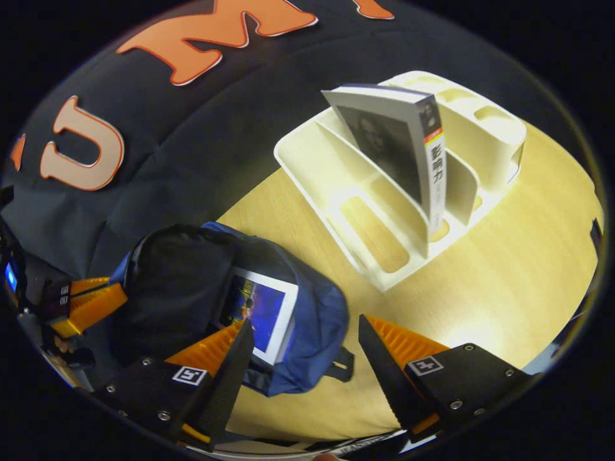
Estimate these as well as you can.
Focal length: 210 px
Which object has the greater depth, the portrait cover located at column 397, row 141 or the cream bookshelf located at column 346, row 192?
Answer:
the cream bookshelf
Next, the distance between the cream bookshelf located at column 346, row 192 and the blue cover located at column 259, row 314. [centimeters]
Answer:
29.1cm
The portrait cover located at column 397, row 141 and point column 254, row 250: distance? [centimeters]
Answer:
28.5cm
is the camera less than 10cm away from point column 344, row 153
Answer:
no
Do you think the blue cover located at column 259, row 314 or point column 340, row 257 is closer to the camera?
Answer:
the blue cover located at column 259, row 314
